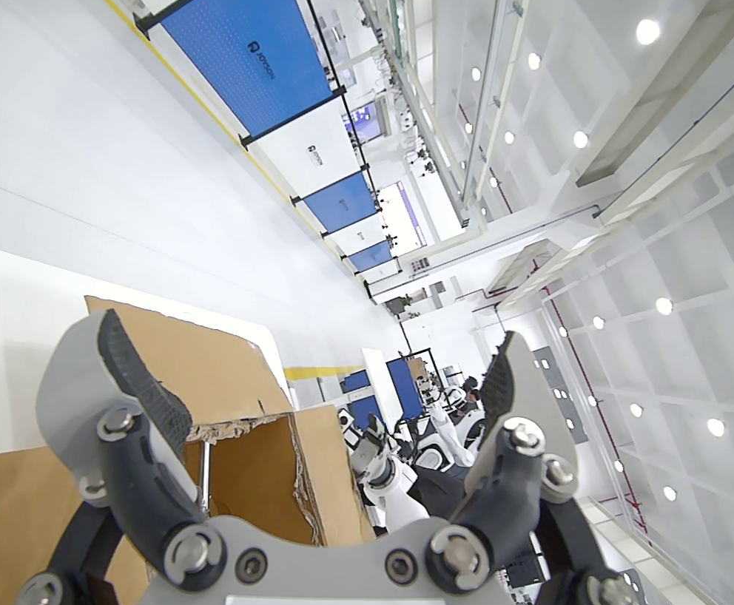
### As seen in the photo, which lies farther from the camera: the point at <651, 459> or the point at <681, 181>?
The point at <651, 459>.

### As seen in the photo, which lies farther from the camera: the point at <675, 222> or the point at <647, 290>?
The point at <647, 290>.

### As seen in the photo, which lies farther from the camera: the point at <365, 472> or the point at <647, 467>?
The point at <647, 467>.

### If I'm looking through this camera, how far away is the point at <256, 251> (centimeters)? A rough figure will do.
Approximately 287 cm.

